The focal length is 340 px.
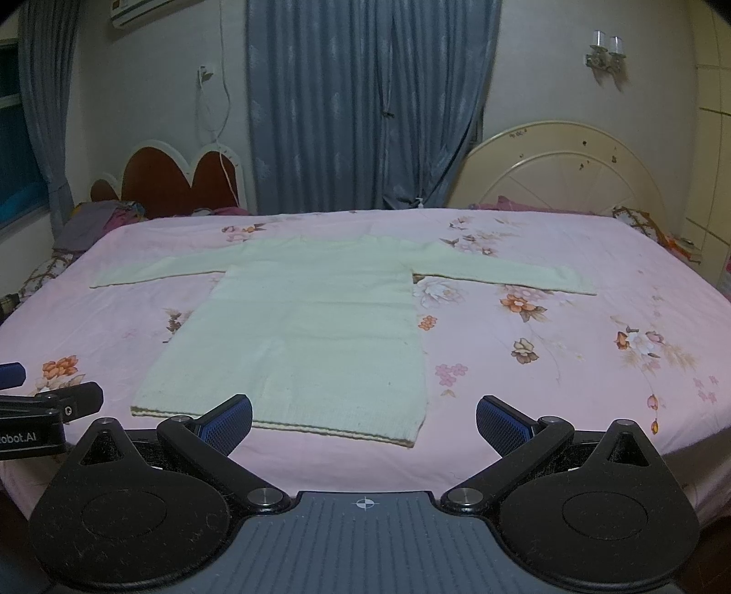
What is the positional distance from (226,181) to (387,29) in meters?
1.297

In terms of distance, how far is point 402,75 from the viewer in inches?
59.03

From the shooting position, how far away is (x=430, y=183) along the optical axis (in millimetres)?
1806

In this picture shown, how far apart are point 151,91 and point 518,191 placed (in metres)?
2.456

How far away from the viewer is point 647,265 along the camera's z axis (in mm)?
623

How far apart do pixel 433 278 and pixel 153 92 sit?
7.472 feet

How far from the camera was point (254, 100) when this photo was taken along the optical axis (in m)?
1.572

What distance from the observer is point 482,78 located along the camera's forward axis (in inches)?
57.73

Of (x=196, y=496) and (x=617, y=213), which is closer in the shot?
(x=196, y=496)

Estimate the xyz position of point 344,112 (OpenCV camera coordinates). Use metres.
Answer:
(-0.121, -1.118, 1.619)

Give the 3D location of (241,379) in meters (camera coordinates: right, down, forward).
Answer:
(-0.153, 0.076, 0.393)

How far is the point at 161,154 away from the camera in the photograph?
1724 millimetres

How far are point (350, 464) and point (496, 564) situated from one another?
27.9 centimetres

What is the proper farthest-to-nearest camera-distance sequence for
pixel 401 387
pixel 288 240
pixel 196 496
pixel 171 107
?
pixel 171 107 → pixel 288 240 → pixel 401 387 → pixel 196 496

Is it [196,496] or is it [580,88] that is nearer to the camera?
[196,496]

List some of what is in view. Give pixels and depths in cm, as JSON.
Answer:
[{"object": "pale cream knit sweater", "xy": [310, 329], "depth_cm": 47.5}, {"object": "pink floral bed sheet", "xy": [548, 365], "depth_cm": 39.3}]

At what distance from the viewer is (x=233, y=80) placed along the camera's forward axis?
5.082 ft

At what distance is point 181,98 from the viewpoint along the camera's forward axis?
5.196 ft
